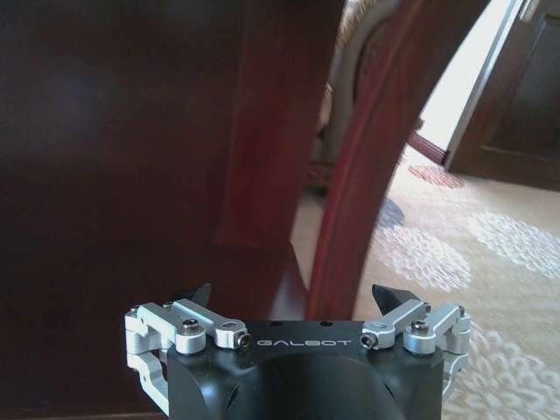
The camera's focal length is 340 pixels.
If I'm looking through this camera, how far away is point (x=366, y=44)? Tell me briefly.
Around 3.4 feet.
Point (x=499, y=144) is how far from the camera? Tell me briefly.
Depth: 5.8 feet.
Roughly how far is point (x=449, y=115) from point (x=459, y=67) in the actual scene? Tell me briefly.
Approximately 0.8 feet.
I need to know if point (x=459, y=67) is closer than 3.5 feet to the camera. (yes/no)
No.
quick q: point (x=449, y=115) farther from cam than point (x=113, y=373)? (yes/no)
Yes.
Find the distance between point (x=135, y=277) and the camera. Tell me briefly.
Looks like 2.3 feet.
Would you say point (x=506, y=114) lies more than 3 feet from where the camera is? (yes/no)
Yes.
